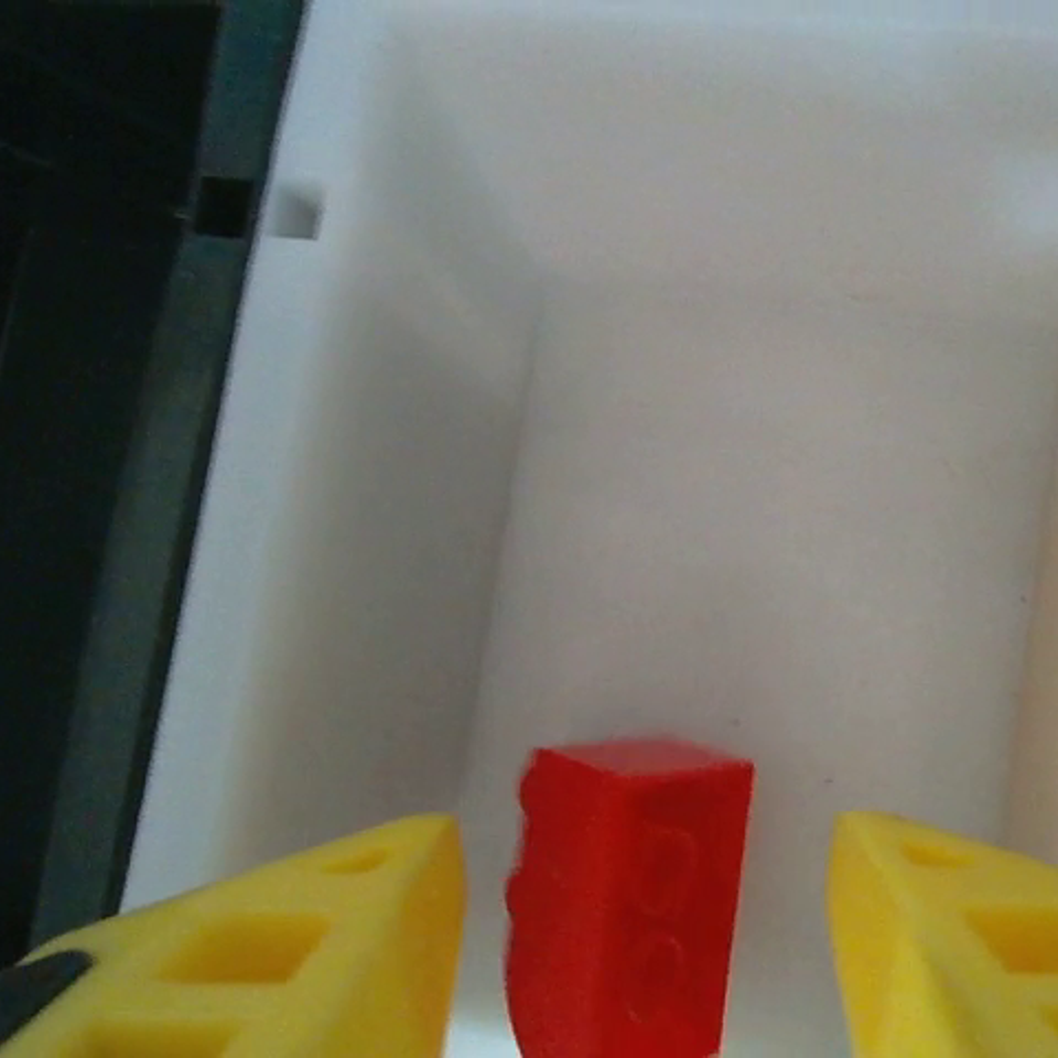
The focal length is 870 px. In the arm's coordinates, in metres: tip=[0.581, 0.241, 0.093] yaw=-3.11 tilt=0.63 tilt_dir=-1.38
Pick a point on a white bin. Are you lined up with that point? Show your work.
White bin: at (816, 441)
Where the gripper would land if lowered vertically: (649, 846)
Gap right in the picture ≈ 0.026 m
Gap up in the picture ≈ 0.061 m
Picture right, in the arm's axes = (cos(yaw), sin(yaw)) = (cos(-3.11), sin(-3.11)) = (-1.000, -0.032)
Picture up, in the arm's axes = (-sin(yaw), cos(yaw)) = (0.032, -1.000)
Move = gap right × picture right + gap up × picture up = 0.026 × (-1.000, -0.032) + 0.061 × (0.032, -1.000) = (-0.024, -0.062) m
Target = tip + move = (0.581, 0.241) + (-0.024, -0.062) = (0.557, 0.179) m
Length of the move = √((-0.024)² + (-0.062)²) = 0.066 m
Lined up (within 0.02 m)? 0.066 ≥ 0.02, so no
